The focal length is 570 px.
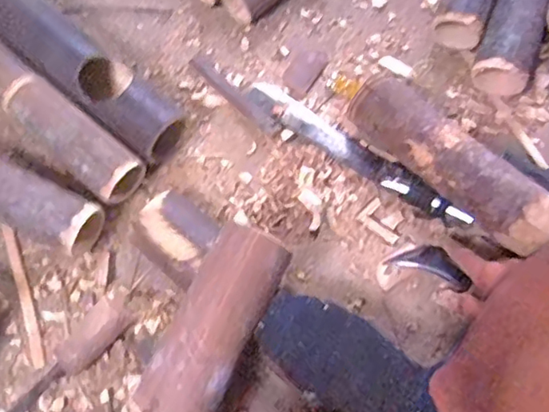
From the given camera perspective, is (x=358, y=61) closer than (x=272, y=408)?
No

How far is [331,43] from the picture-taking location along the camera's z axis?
0.79 metres

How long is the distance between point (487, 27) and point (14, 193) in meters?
0.62

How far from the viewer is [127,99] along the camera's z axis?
0.67 m

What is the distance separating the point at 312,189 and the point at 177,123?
186mm

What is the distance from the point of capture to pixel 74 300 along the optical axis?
2.199ft

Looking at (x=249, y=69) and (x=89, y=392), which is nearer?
(x=89, y=392)

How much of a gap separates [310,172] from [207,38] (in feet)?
0.81

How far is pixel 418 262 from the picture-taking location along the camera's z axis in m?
0.68

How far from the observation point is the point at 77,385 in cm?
64.3

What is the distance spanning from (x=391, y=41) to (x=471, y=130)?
170 mm

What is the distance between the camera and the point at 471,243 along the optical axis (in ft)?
2.29

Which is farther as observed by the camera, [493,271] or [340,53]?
[340,53]

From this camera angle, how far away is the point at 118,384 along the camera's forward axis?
0.65 meters

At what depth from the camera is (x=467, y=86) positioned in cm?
76.7

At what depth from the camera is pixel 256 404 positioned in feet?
2.11

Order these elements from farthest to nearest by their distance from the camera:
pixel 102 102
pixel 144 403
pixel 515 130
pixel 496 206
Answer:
pixel 515 130
pixel 102 102
pixel 496 206
pixel 144 403

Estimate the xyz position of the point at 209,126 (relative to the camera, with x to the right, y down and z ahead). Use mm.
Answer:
(-86, -107, 751)

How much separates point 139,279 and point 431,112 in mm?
394

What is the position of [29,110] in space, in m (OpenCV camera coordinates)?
(-0.299, -0.116, 0.680)

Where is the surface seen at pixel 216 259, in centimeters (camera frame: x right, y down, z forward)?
(-5.7, 5.1, 57.2)

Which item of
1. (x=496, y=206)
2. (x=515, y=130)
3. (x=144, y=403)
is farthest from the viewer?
(x=515, y=130)

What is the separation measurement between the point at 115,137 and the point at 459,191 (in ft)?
1.32
